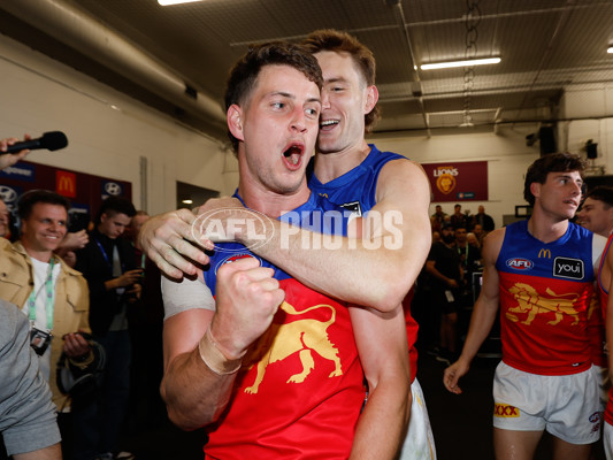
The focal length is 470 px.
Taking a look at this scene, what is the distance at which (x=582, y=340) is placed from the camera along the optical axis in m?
2.82

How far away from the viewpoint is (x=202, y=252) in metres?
1.21

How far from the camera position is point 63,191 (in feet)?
24.8

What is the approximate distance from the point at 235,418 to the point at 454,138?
14.3 m

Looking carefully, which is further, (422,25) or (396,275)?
(422,25)

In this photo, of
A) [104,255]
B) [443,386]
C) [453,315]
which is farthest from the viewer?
[453,315]

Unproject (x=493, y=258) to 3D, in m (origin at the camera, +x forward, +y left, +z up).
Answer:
(3.12, -1.23, -0.19)

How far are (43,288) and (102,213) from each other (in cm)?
124

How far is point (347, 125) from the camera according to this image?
1.93 m

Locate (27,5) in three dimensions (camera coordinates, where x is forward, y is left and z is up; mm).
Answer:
(5398, 3229, 2597)

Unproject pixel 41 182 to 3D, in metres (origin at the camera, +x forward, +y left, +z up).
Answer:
(7.12, 4.03, 0.73)

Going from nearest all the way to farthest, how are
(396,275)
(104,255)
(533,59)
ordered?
1. (396,275)
2. (104,255)
3. (533,59)

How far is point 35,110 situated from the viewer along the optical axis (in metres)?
7.15

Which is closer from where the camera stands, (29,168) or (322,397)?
(322,397)

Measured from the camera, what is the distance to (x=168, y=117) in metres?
11.1

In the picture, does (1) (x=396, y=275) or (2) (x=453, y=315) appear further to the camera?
(2) (x=453, y=315)

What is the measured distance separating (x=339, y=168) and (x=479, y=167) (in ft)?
43.0

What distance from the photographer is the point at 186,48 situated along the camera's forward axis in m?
9.02

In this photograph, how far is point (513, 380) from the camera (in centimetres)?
285

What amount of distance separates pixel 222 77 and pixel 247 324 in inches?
412

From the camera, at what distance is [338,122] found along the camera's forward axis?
1.93 metres

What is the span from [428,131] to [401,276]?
1416 cm

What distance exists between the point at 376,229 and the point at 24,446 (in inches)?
43.4
